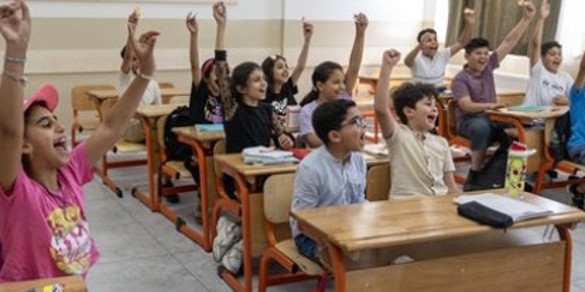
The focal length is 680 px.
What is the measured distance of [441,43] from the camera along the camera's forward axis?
737 centimetres

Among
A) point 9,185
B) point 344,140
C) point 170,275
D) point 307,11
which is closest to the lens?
point 9,185

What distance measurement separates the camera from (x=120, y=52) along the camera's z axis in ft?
19.8

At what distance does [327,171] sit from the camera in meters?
2.75

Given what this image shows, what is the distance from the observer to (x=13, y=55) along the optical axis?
4.76ft

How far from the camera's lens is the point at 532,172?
193 inches

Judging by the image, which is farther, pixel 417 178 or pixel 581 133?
pixel 581 133

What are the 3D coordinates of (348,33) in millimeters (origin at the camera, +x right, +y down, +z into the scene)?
(570, -1152, 7117)

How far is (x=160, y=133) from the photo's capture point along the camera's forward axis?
4.39 meters

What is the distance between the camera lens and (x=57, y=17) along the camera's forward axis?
579 cm

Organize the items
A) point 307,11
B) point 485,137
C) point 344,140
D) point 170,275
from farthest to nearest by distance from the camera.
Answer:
point 307,11, point 485,137, point 170,275, point 344,140

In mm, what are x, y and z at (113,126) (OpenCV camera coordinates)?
(-502, -54, 1921)

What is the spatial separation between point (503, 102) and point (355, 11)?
202 cm

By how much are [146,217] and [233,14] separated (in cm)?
280

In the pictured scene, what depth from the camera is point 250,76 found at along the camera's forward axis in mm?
3799

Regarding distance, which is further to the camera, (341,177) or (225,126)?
(225,126)

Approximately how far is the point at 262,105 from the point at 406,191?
1206 mm

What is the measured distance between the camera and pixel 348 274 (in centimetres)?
216

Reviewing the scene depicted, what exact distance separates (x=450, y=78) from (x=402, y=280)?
5.28 m

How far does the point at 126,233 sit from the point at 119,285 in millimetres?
795

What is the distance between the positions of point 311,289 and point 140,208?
1.73 meters

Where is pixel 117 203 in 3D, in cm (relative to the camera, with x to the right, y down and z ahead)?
(-120, 40, 466)

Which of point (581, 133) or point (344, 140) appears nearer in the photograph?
point (344, 140)
